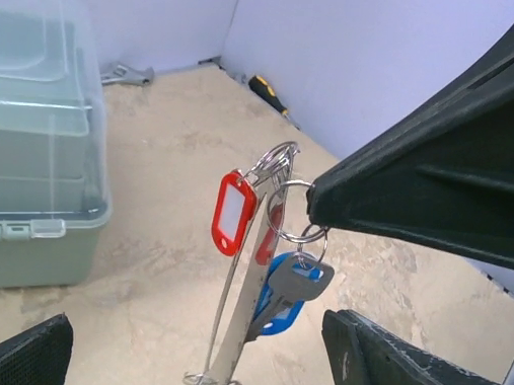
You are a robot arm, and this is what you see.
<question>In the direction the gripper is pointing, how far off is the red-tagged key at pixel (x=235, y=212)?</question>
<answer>About 0.034 m</answer>
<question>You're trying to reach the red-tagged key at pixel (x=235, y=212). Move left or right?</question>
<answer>Right</answer>
